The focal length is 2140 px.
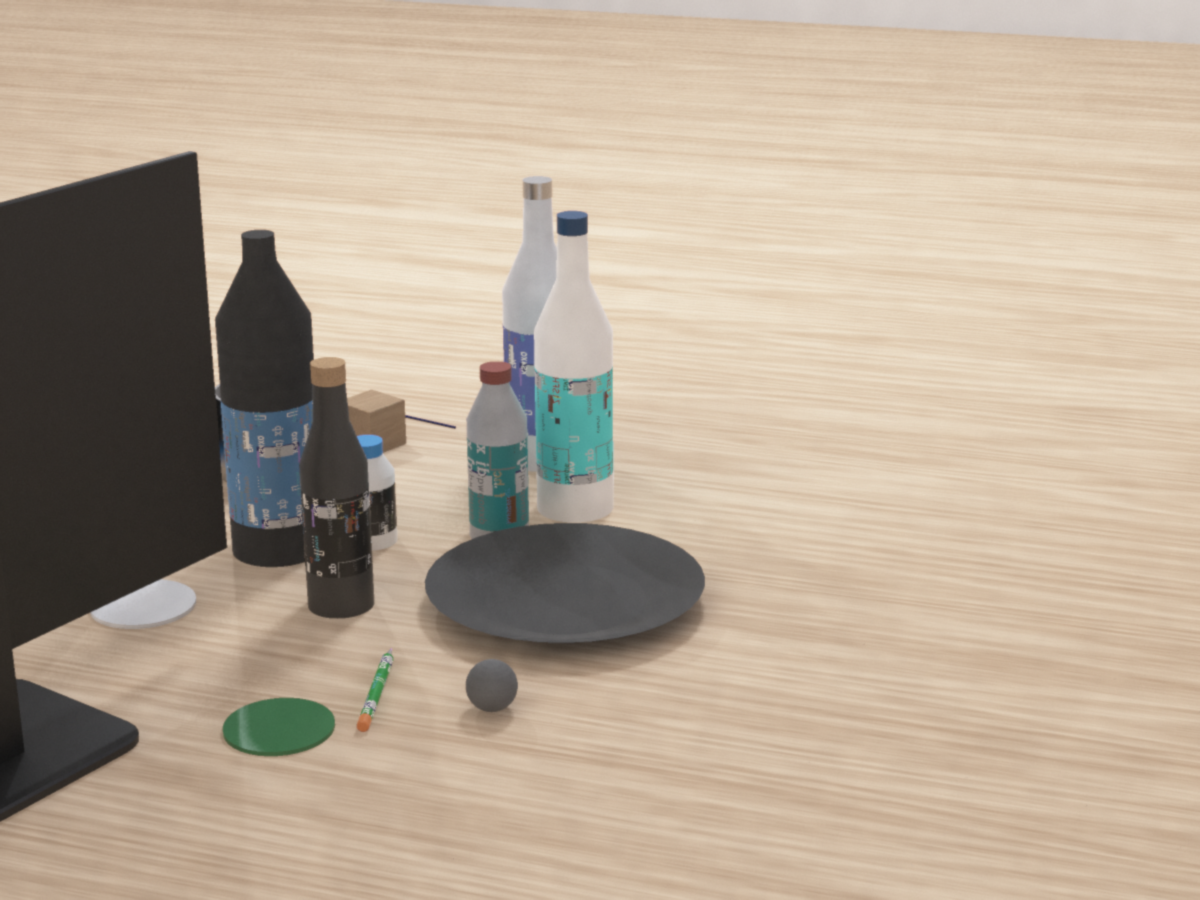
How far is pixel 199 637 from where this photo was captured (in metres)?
1.87

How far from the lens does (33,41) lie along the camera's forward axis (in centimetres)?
440.8

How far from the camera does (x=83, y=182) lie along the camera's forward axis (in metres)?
1.63

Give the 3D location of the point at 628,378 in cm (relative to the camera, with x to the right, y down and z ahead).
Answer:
(3.3, -8.3, 248.6)

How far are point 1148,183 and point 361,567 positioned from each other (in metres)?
1.83

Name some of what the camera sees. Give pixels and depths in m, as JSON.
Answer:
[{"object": "plate", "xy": [564, 582], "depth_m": 1.962}, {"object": "coaster", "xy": [148, 606], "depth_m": 1.920}]

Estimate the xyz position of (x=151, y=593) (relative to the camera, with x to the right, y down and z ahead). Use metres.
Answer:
(-0.408, 0.130, 1.945)

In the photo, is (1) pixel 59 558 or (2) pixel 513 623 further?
(2) pixel 513 623

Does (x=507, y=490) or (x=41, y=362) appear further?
(x=507, y=490)

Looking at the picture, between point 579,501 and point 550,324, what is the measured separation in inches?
7.09

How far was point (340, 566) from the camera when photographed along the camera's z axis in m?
1.89

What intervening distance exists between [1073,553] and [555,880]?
73.1cm

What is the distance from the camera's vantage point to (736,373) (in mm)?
2500

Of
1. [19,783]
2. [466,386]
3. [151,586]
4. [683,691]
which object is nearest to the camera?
[19,783]

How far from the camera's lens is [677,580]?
1940mm

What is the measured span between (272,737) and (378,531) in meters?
0.37

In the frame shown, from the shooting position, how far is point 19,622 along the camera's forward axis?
5.477 feet

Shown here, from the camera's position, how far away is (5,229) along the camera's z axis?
1.58 metres
